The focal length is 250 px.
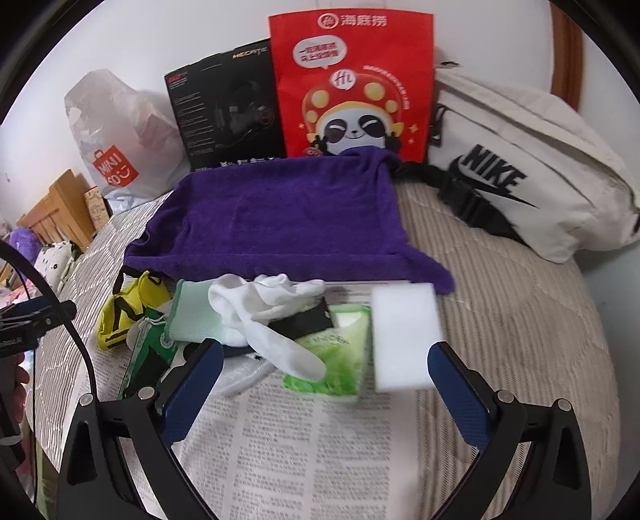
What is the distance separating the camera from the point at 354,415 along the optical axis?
0.156 meters

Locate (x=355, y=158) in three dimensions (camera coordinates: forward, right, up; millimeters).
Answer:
(330, 44, 164)

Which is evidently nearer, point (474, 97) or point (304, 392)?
point (304, 392)

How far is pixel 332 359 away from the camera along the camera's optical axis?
0.164 metres

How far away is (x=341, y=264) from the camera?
210mm

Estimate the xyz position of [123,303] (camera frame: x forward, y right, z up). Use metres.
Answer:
(0.215, -0.236, -0.038)

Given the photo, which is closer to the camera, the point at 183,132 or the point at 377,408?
the point at 377,408

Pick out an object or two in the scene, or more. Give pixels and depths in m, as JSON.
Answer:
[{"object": "newspaper", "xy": [287, 448], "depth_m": 0.140}]

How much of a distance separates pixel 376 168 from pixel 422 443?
0.317 metres

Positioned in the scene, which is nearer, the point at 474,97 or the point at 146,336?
the point at 146,336

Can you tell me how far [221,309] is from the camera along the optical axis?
0.176m

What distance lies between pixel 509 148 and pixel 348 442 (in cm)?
35.0

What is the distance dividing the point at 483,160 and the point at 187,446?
0.437 m

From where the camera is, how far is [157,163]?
0.355m

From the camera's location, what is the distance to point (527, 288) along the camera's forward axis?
210 mm

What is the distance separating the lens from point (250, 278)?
0.235 meters

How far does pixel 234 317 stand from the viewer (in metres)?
0.173

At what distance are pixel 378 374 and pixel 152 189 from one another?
50.5cm
